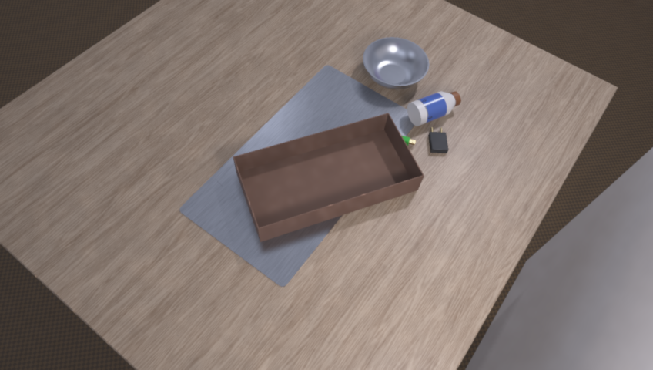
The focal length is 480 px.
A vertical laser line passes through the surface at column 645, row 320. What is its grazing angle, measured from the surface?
0°.
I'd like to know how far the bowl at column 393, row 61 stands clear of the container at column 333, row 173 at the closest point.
3.2 in.
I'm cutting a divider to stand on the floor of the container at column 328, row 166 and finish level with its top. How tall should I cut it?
2.0 in.
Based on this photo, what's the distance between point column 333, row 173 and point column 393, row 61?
12.8 in.
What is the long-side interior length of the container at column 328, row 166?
12.0 in.
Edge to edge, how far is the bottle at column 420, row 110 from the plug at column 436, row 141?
0.5 in.
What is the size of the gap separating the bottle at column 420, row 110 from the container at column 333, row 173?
2.4 in.
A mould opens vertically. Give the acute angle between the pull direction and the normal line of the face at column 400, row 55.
42°.
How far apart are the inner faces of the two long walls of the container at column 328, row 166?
5.8 in.
